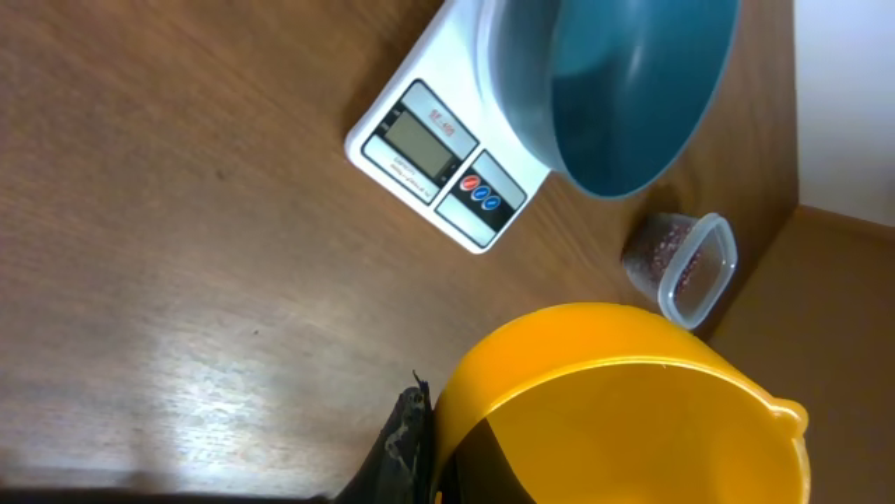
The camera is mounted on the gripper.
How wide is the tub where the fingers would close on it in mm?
114
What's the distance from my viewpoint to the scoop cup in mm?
93
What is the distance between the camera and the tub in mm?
591
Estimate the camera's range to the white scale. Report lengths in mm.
284
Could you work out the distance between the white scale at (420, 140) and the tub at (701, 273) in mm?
475
